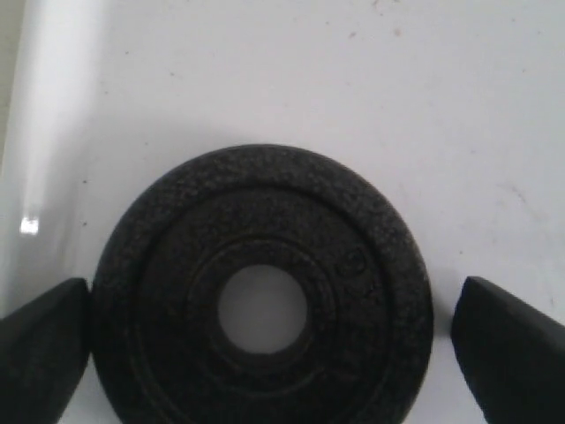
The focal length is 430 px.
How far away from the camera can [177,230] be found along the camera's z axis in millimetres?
113

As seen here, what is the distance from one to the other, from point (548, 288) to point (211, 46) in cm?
12.1

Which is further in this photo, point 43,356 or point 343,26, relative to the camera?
point 343,26

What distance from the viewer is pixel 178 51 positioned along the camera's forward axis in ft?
0.426

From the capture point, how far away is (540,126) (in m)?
0.128

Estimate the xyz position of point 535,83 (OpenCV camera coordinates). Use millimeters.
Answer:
(75, -32, 129)

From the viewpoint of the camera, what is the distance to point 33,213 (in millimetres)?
128

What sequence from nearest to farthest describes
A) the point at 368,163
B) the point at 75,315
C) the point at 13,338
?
the point at 13,338
the point at 75,315
the point at 368,163

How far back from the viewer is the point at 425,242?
0.419 ft

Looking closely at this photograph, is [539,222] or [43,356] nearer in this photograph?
[43,356]

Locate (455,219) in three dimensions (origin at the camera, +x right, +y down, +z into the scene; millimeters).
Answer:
(51, 7, 128)

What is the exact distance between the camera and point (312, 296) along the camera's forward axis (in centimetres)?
11.4

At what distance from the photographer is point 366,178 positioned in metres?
0.128

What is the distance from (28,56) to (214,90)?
2.18 inches

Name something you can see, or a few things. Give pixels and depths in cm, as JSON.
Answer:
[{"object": "plate", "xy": [353, 292], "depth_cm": 11.2}]

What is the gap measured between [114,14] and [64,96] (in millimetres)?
28

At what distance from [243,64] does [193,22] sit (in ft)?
0.064

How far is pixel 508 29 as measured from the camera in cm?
13.0
